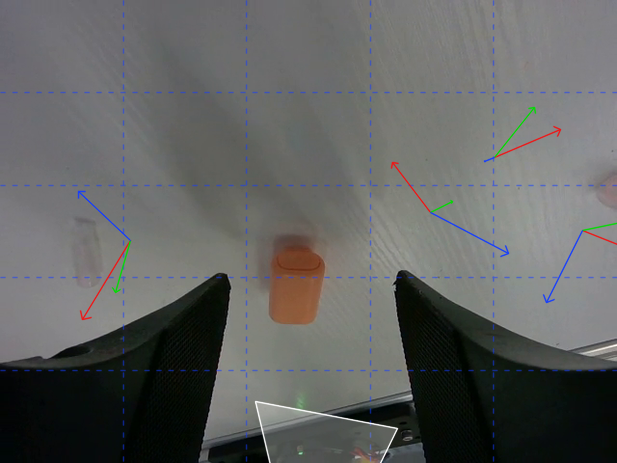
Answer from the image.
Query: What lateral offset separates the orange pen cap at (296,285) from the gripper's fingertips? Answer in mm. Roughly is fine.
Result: Left 6 millimetres.
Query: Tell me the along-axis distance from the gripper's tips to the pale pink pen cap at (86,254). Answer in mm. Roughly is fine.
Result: About 21 millimetres.
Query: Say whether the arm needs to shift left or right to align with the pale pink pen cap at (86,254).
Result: Left.
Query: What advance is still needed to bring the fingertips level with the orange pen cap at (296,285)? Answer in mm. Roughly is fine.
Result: About 5 millimetres.
